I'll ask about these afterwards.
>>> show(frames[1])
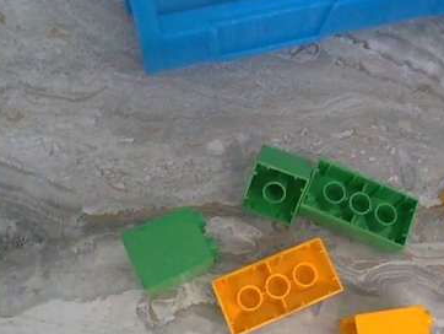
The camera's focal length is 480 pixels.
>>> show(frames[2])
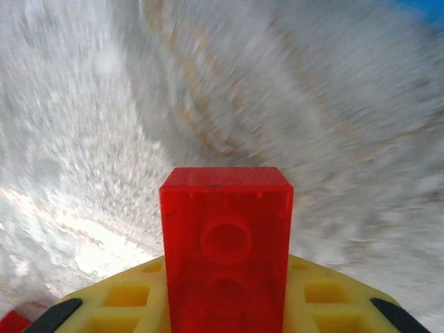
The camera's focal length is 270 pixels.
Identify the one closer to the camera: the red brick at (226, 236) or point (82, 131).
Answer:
the red brick at (226, 236)
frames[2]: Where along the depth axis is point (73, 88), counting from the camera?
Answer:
0.114 m
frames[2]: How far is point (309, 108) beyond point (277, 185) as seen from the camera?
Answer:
0.057 m
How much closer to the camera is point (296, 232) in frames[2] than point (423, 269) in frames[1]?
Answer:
0.148 m
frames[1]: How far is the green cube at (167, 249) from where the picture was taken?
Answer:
0.244 m
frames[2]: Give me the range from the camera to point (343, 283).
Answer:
0.068 m
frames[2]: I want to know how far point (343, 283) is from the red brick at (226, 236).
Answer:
0.033 m
